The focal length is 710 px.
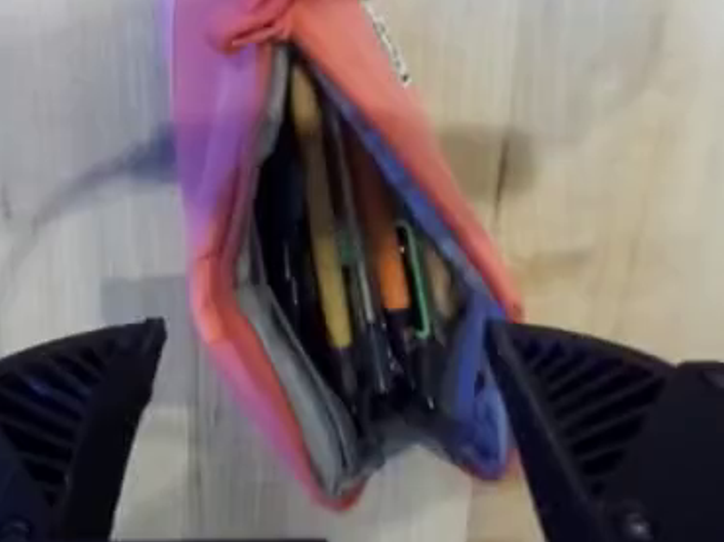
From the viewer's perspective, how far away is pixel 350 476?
0.266 meters

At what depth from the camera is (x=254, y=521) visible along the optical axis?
0.343m

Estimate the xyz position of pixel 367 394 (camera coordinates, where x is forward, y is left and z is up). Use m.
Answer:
(0.291, -0.002, -0.051)

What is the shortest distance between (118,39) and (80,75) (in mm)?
21

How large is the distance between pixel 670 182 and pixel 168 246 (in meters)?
0.223

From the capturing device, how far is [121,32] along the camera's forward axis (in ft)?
0.921

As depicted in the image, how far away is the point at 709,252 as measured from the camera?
33.8cm

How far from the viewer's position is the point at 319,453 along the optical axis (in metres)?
0.259

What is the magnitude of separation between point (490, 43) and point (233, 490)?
23.3 centimetres

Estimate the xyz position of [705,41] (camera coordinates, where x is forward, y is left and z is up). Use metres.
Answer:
(0.312, -0.145, 0.097)

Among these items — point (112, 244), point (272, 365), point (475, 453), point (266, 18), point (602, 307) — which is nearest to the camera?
point (266, 18)

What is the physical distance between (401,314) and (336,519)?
12.6cm

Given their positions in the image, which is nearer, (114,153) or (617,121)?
(114,153)

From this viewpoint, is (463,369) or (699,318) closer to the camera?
(463,369)

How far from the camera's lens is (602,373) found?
6.55 inches

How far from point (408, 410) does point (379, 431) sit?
0.052 ft

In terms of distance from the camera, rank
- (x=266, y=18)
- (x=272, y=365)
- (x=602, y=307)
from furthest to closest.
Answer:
(x=602, y=307) → (x=272, y=365) → (x=266, y=18)

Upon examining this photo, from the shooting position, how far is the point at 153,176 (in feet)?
0.972

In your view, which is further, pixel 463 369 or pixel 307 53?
pixel 463 369

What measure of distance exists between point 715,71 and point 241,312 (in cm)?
22.9

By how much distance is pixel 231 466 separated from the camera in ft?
1.097

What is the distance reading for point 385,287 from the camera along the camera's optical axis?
28.2cm

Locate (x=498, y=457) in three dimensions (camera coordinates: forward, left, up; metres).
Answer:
(0.267, -0.050, -0.069)
